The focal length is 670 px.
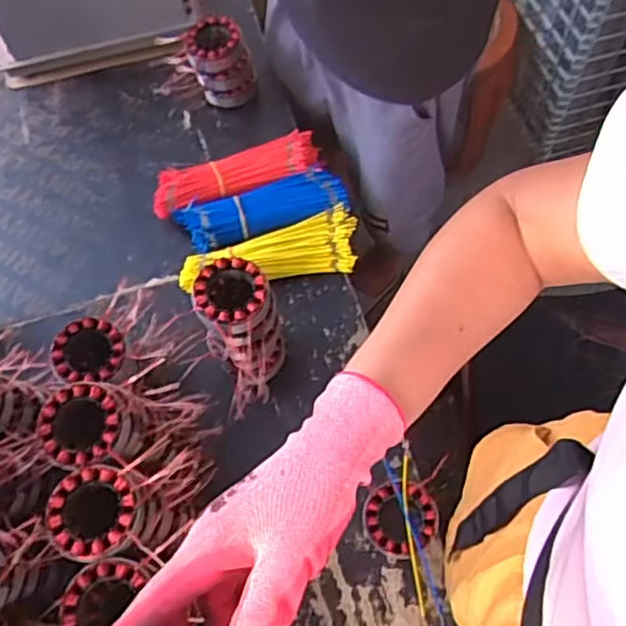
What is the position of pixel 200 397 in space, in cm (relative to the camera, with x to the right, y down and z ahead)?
(-14.2, 10.6, 83.9)

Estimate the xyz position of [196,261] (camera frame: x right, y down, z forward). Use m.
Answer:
(-0.161, -0.071, 0.926)

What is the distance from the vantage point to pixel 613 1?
3.670 feet

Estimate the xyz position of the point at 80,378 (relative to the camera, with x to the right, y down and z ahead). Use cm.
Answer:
(-26.0, 7.3, 74.9)

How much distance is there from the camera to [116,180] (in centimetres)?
103.1

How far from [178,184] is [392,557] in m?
0.585

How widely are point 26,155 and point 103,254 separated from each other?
0.221 m

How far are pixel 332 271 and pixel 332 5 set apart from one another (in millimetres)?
356

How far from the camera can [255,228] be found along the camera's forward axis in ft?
3.095

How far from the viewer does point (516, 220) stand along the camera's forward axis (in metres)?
0.408

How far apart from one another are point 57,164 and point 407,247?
0.576m

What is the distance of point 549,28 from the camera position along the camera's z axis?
1282 mm

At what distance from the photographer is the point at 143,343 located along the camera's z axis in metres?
0.879

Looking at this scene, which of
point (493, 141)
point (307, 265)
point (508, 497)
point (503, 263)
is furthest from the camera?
point (493, 141)

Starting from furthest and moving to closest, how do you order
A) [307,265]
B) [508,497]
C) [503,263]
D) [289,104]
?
[289,104]
[307,265]
[508,497]
[503,263]

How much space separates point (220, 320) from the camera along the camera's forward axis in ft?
2.440

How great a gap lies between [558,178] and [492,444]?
1.450 ft

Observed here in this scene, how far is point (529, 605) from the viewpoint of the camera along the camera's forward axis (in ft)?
1.571

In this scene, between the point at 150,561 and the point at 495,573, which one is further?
the point at 150,561

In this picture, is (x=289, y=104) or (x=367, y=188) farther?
(x=289, y=104)

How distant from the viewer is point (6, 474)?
27.08 inches

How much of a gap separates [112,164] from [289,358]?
428mm

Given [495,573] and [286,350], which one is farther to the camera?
[286,350]
